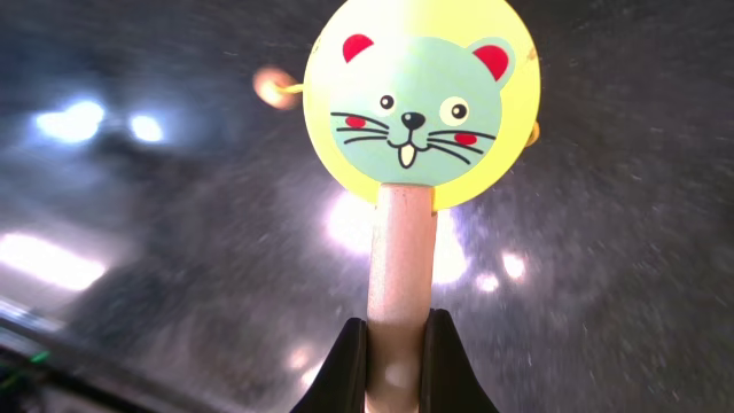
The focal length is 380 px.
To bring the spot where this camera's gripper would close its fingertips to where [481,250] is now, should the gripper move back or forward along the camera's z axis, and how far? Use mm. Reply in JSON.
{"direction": "forward", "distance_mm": 118}

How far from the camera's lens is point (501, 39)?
67 mm

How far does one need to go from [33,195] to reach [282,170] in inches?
7.20

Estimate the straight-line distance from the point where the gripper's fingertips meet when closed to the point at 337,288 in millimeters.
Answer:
143

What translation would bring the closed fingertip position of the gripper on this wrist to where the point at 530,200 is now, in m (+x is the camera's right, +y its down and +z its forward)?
(0.091, -0.036, 0.106)

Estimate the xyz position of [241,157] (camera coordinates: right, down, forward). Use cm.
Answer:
(-7.4, -3.1, 22.6)

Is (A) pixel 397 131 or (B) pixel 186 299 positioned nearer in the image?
(A) pixel 397 131

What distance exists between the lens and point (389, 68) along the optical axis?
70 mm

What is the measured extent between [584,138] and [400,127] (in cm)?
16.3

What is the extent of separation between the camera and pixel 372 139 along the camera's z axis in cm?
7.4

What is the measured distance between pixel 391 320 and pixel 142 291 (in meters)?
0.25

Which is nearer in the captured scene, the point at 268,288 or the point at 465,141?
the point at 465,141

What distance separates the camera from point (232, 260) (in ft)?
0.81

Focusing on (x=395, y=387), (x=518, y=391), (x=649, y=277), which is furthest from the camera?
(x=518, y=391)

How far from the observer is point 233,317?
25.8 cm

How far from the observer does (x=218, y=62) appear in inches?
8.39

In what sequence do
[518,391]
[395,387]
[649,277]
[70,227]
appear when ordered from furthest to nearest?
[70,227]
[518,391]
[649,277]
[395,387]

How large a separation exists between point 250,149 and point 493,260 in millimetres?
158

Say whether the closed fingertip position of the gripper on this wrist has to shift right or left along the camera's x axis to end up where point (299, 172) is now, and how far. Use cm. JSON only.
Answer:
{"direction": "left", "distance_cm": 3.9}

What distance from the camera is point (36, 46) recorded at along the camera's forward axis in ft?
0.75

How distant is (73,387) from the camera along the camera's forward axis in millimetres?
294

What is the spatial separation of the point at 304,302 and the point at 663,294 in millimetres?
210

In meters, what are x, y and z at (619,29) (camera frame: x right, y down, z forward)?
(0.121, -0.086, 0.177)

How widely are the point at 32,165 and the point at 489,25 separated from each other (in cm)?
30.7

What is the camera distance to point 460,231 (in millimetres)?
216

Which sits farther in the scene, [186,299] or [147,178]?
[186,299]

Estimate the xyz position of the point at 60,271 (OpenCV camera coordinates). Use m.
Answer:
(-0.221, 0.045, 0.271)
